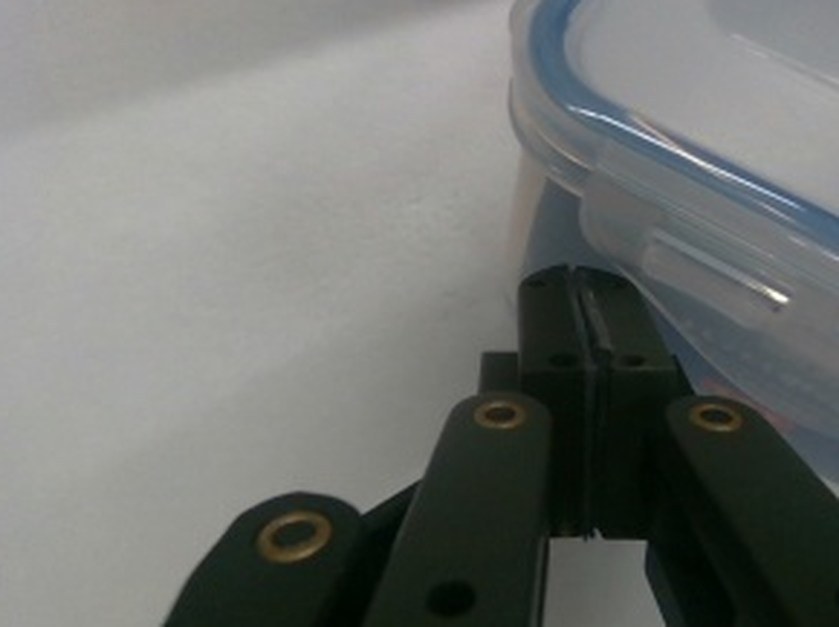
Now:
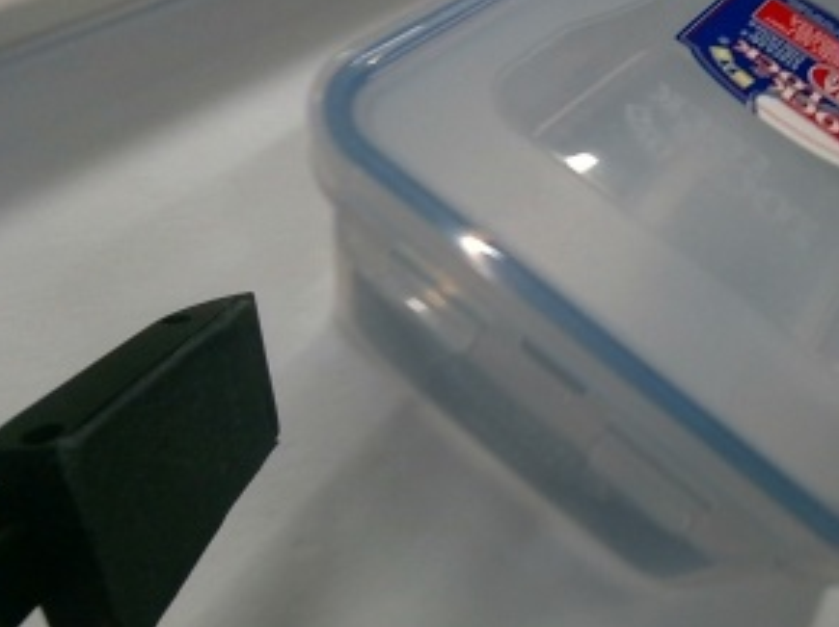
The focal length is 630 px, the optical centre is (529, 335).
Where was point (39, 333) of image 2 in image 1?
[650, 32]
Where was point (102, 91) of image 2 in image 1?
out of view
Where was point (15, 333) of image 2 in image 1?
[637, 27]
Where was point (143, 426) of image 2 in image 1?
on the gripper
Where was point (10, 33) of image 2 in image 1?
out of view
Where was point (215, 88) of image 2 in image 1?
out of view
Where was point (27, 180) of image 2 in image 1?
out of view
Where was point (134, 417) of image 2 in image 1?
on the gripper
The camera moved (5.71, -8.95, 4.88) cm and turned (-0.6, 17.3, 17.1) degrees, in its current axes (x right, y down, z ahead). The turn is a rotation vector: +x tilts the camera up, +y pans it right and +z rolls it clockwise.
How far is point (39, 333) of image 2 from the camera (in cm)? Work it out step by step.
In image 1: (650, 32)
Lens distortion: small
With the camera's turn undone = (650, 32) rotated by (0.6, -17.3, -17.1) degrees = (364, 27)
Shift in x = 364 - 39 = 325 px
Pixels from centre = 364 - 529 = -165 px
Depth = (focal length × move right - pixels from centre × move ahead) / shift = (630 × 5.71 - (-165) × 4.88) / 325 = (3597.3 - (-805.2)) / 325 = 4402.5 / 325 = 13.5 cm
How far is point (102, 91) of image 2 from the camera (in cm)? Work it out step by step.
In image 1: out of view, so can't triangulate
Depth ≈ 16.6 cm
